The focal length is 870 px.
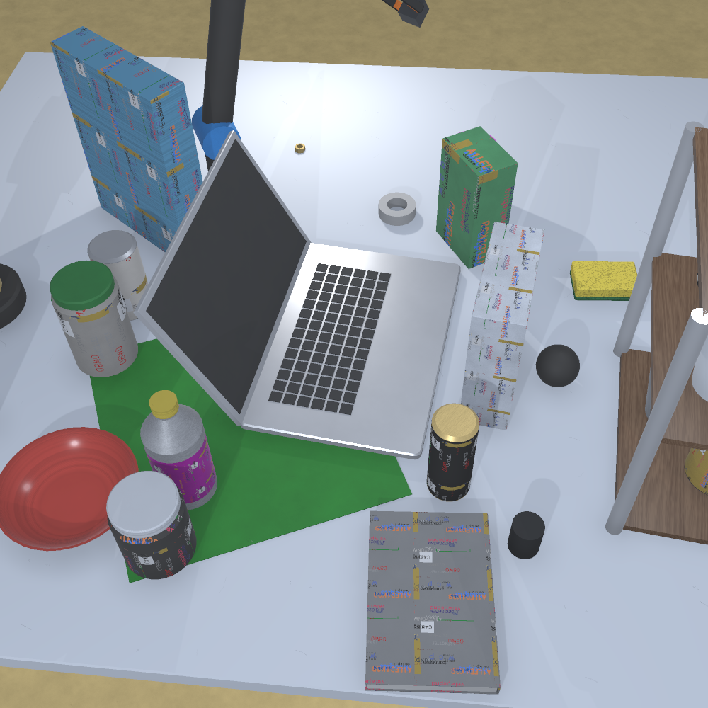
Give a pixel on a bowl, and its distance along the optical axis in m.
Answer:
[62,488], 1.070 m

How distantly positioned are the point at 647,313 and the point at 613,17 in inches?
103.20

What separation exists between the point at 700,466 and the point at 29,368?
34.57 inches

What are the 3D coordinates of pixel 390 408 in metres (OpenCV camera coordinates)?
(0.047, 0.071, 1.128)

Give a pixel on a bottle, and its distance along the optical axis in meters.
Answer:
(179, 447), 0.960 meters

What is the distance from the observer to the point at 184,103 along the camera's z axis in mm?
1142

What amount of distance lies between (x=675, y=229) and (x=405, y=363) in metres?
0.513

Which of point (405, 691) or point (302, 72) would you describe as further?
point (302, 72)

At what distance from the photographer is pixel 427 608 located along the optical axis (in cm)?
94.5

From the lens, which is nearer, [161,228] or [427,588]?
[427,588]

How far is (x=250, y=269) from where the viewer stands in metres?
1.188

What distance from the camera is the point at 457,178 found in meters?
1.234

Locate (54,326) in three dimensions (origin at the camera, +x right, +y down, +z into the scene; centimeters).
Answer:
(-42.9, -4.0, 125.1)

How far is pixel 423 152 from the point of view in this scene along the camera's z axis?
149.6cm

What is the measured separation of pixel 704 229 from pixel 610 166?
684mm

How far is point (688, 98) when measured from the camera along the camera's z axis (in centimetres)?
158.4

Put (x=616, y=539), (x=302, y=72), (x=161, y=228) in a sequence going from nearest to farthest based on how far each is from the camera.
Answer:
(x=616, y=539), (x=161, y=228), (x=302, y=72)

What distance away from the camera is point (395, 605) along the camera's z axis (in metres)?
0.948

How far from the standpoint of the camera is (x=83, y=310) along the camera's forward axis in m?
1.087
